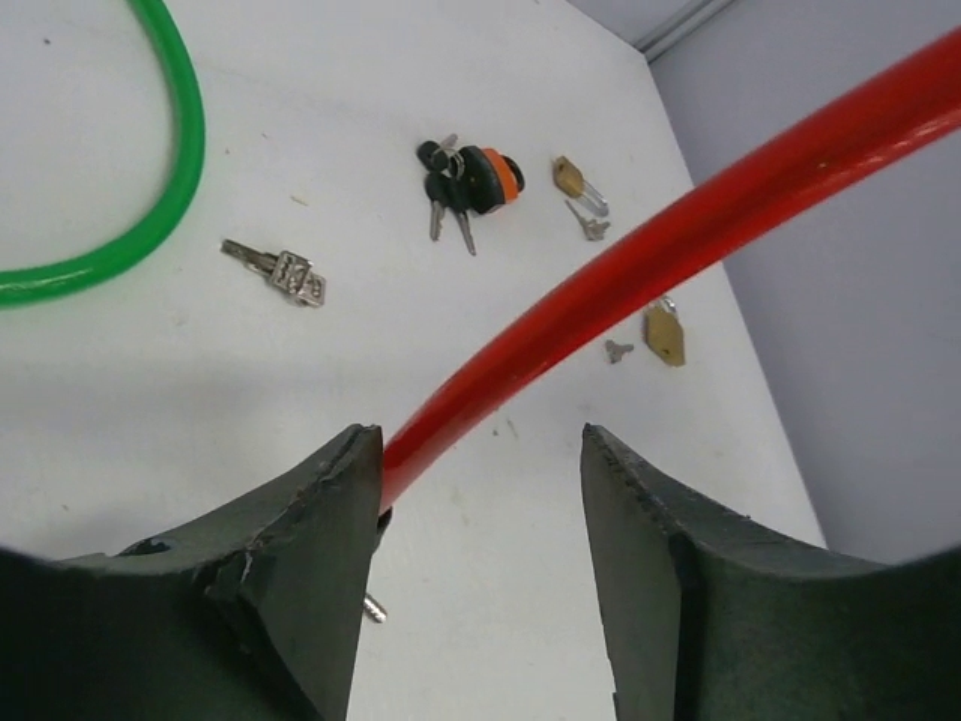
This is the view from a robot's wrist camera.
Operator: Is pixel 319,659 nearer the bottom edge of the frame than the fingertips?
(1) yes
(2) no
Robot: (1) yes
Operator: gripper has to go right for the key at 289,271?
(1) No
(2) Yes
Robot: (1) No
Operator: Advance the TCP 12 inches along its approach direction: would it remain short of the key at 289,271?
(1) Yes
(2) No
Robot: (2) No
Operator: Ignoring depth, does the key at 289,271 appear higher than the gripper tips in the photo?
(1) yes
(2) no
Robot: (1) yes
